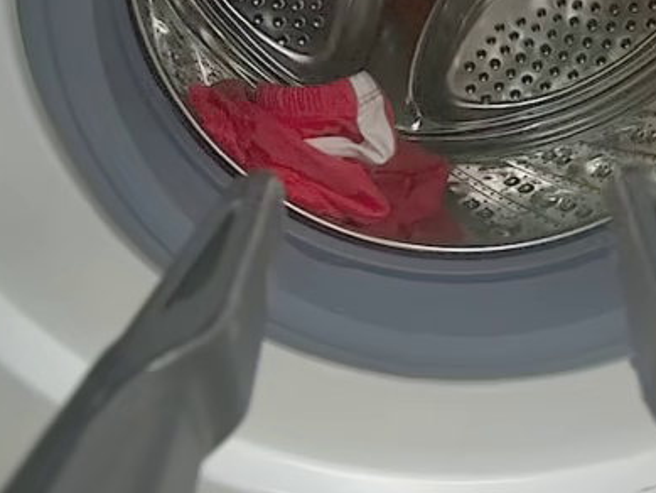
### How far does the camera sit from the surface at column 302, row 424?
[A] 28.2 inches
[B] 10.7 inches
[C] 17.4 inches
[C]

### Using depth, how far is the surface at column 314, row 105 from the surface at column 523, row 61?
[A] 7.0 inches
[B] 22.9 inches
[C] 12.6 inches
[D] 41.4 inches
[C]

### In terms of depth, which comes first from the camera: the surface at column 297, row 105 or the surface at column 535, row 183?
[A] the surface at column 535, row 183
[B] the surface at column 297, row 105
[B]

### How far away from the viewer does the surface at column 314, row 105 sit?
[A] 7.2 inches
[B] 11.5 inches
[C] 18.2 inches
[C]

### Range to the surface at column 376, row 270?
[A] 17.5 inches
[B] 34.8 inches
[A]

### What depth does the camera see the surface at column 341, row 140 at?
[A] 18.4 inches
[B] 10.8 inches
[A]

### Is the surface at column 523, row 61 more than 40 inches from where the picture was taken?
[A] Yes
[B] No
[B]

